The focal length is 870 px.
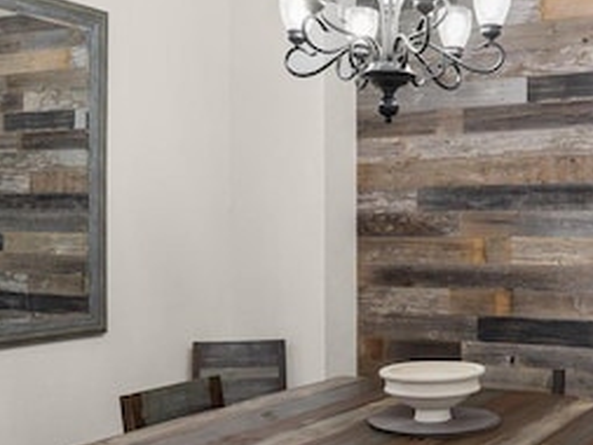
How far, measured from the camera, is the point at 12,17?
124 inches

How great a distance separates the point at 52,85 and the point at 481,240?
1768 mm

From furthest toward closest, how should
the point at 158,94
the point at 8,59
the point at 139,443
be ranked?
the point at 158,94 > the point at 8,59 > the point at 139,443

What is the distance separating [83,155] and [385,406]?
153 cm

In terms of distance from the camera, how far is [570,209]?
3.43m

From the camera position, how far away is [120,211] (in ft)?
11.6

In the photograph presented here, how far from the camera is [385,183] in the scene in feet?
12.9

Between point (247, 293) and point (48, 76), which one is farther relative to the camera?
point (247, 293)

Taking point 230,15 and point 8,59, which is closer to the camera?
point 8,59

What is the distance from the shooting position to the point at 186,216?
3.83 m

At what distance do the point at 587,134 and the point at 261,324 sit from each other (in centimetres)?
164

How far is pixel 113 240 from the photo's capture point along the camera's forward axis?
352cm

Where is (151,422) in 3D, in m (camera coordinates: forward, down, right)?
(2.54, 0.56, -0.40)

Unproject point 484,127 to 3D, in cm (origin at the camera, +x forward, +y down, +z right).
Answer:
(366, -41, 80)

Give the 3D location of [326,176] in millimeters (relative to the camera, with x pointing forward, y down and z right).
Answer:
(3801, -196, 141)

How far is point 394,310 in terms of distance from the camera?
12.8 ft

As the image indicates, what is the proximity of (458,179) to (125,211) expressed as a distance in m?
1.37

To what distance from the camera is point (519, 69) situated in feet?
11.7

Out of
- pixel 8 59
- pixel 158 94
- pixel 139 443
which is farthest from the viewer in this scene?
pixel 158 94

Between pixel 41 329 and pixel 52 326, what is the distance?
50 millimetres

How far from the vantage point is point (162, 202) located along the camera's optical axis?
3.73 m

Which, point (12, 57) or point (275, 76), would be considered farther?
point (275, 76)

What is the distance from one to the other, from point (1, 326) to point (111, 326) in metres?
0.49
